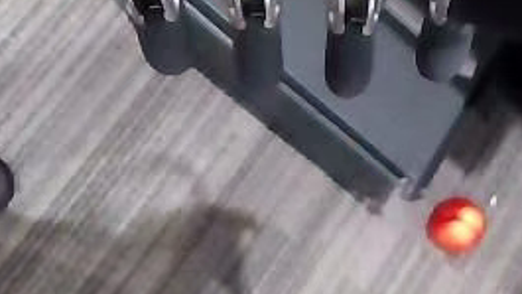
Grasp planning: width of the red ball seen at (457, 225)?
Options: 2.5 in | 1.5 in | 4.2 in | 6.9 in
2.5 in
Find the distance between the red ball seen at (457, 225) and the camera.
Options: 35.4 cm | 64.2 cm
64.2 cm
